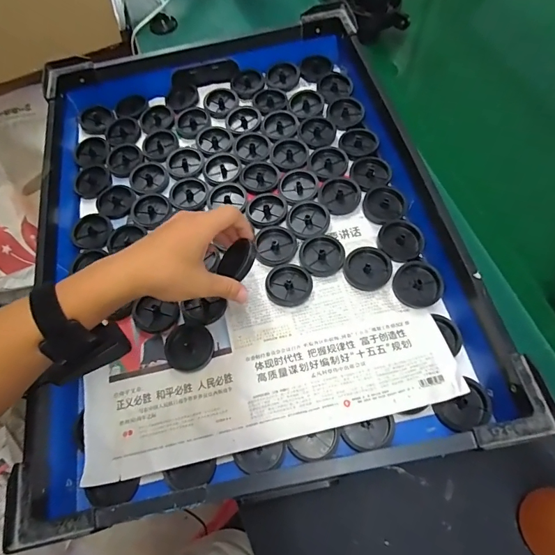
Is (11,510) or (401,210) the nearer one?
(11,510)

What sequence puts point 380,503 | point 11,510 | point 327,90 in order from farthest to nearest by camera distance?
point 327,90 > point 380,503 > point 11,510

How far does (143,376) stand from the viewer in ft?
1.375

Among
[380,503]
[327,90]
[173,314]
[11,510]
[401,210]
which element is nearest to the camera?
[11,510]

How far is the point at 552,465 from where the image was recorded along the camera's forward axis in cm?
37.6

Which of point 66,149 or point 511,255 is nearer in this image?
point 511,255

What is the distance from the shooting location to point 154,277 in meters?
0.322

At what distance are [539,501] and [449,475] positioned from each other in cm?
7.4

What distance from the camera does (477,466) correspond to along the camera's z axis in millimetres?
379

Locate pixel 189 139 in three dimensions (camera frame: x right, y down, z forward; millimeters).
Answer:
(-130, -203, 584)

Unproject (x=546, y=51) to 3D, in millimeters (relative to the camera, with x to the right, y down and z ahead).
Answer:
(441, -371, 683)

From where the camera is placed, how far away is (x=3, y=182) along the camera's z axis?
3.071ft

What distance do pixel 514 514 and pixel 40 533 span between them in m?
0.416

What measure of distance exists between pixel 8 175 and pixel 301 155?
79.5 cm

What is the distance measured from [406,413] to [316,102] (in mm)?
449

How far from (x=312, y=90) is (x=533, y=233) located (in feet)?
1.220

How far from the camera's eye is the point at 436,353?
0.412 metres

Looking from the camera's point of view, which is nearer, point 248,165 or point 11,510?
point 11,510

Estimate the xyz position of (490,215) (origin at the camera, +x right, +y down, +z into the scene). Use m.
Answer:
(0.282, -0.082, 0.539)

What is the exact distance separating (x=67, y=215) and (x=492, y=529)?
0.592m

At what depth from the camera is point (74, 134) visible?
59.6 centimetres

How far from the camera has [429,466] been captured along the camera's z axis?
0.382 metres

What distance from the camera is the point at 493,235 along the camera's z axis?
0.525m
